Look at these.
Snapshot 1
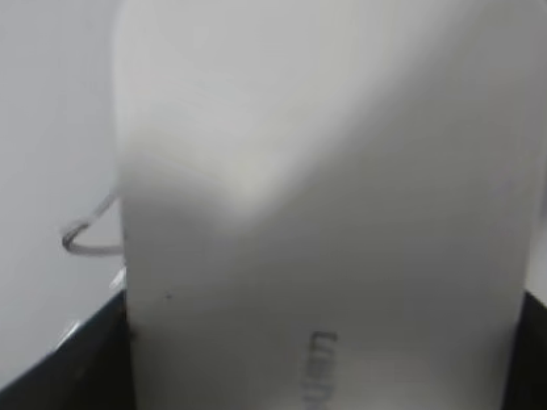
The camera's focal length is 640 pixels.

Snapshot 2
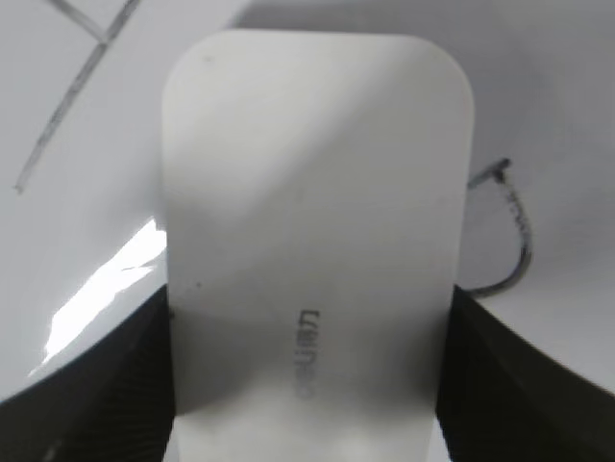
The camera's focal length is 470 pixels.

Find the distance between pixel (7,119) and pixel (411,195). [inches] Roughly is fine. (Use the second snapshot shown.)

Approximately 5 inches

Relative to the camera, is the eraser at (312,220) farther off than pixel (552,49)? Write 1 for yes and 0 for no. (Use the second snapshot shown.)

0

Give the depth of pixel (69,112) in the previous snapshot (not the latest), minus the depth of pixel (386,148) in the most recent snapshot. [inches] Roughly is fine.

4 inches

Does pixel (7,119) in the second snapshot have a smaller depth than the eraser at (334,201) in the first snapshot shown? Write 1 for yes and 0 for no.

0

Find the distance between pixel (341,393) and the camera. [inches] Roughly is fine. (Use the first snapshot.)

Approximately 4 inches

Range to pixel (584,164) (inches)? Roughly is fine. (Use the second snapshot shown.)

Approximately 5 inches

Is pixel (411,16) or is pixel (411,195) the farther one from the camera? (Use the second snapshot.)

Pixel (411,16)

